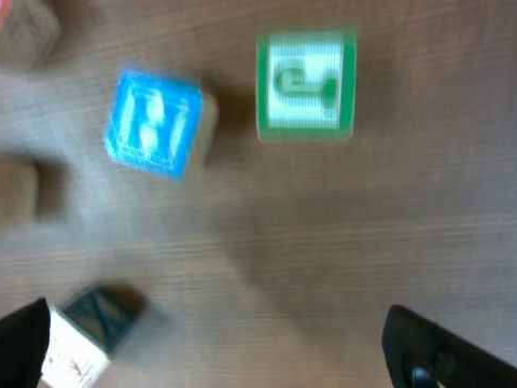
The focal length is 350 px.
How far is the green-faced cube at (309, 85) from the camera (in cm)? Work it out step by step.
Actual size ≈ 3.0 cm
Endpoints: (256, 85), (354, 85)
Size in the image = 354 − 256 = 98 px
Depth = focal length × actual size ÷ size in the image = 350 × 3.0 ÷ 98 = 10.7 cm
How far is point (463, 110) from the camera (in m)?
0.129
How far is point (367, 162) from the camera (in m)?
0.138
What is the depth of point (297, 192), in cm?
14.5
